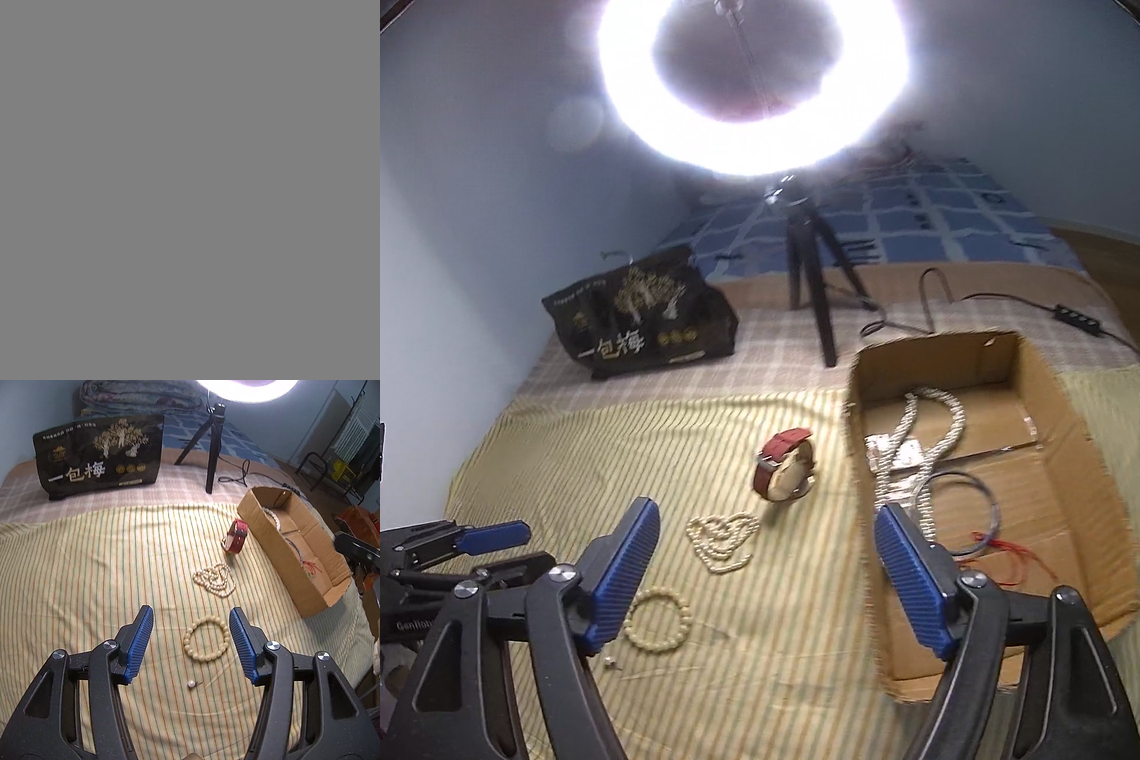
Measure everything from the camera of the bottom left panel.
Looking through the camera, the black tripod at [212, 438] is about 30 centimeters away.
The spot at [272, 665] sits 7 centimeters from the camera.
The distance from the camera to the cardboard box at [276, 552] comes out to 28 centimeters.
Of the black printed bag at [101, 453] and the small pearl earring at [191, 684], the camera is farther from the black printed bag.
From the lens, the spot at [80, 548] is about 23 centimeters away.
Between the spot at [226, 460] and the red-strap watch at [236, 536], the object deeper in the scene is the spot at [226, 460].
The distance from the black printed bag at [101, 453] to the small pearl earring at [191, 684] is 37 centimeters.
